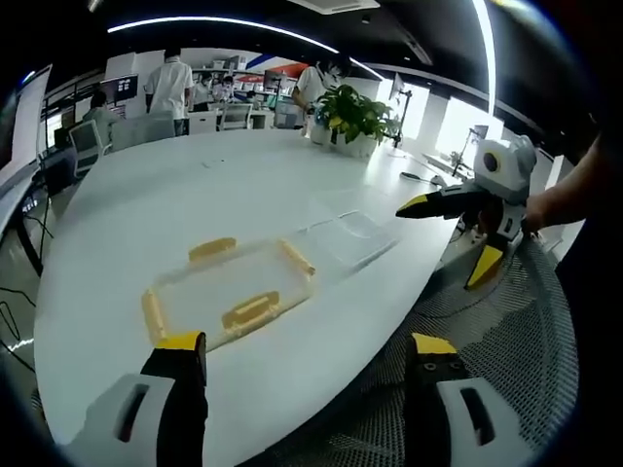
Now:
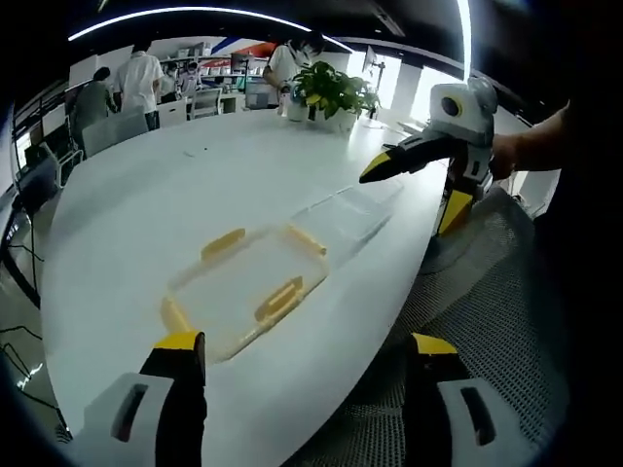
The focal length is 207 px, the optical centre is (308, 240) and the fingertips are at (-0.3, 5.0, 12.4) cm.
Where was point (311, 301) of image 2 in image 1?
[288, 318]
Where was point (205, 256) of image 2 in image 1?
[193, 258]
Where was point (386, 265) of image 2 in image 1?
[379, 294]
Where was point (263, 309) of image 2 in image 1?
[230, 316]
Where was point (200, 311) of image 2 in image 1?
[177, 309]
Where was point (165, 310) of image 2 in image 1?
[146, 302]
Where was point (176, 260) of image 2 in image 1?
[169, 258]
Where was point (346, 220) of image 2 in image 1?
[343, 243]
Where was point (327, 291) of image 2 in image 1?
[307, 311]
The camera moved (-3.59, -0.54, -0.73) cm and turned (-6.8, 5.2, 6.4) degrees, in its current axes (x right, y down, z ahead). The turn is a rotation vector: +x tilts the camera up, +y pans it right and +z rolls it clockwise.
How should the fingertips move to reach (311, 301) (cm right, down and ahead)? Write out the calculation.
In image 1: (288, 318)
Lens distortion: small
With the camera's turn undone = (288, 318) rotated by (6.8, -5.2, -6.4) degrees = (277, 294)
Parallax in x = 277 - 311 = -34 px
Pixels from centre = 277 - 308 = -31 px
Depth = (focal length * move right - pixels from centre * move ahead) / parallax = (207 * (-3.59) - (-31) * (-0.73)) / (-34) = (-743.13 - 22.63) / (-34) = -765.76 / (-34) = 22.5 cm
Right of the camera ≈ 0.4 cm
Down from the camera ≈ 6.8 cm
From the fingertips = (right, down, depth) - fingertips = (0.4, 6.8, 22.5) - (-0.3, 5.0, 12.4) = (0.7, 1.8, 10.1) cm
Between the fingers? no
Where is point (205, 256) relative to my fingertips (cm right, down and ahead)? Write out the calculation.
In image 1: (193, 258)
Lens distortion: too large to triangulate
Estimated depth ≈ 21.0 cm
Right of the camera ≈ -11.5 cm
Down from the camera ≈ 1.8 cm
From the fingertips = (right, down, depth) - fingertips = (-11.5, 1.8, 21.0) - (-0.3, 5.0, 12.4) = (-11.2, -3.2, 8.6) cm
Between the fingers? no
